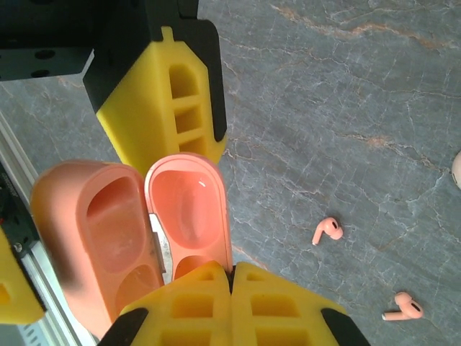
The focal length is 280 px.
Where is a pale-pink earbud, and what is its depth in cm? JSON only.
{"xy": [410, 309], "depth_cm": 23.9}
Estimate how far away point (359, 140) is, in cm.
27.2
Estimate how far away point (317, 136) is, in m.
0.285
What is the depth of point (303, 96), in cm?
29.2
